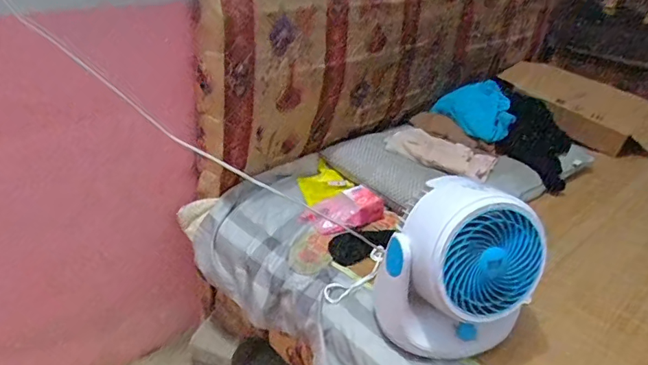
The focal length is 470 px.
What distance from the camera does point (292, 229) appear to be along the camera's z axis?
97.5 centimetres

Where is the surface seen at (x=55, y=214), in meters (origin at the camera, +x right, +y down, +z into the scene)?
(-0.502, 0.060, 0.886)

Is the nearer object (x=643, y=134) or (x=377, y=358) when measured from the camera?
(x=377, y=358)

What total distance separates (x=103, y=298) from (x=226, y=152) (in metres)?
0.440

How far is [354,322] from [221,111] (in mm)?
457

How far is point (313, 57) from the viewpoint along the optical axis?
1005mm

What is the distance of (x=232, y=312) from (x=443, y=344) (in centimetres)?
54.9

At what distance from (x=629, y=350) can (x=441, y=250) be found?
1.433ft

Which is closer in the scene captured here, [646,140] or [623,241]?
[623,241]

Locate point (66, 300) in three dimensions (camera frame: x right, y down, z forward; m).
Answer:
(-0.535, 0.245, 0.984)

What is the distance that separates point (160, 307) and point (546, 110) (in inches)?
44.18

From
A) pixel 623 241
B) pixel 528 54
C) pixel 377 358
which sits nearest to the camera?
pixel 377 358

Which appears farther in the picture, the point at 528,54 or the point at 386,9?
the point at 528,54

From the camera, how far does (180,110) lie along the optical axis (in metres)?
0.924

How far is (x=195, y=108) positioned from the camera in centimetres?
92.0

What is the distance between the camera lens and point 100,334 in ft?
3.498

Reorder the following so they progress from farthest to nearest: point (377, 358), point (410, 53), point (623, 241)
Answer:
point (410, 53), point (623, 241), point (377, 358)

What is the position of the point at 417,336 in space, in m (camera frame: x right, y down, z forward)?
(0.141, 0.233, 0.714)

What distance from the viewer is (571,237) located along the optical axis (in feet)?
3.709

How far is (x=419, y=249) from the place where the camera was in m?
0.660

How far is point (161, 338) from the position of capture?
1131mm

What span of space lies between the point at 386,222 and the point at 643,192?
0.698 meters

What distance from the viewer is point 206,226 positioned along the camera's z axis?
96.1cm
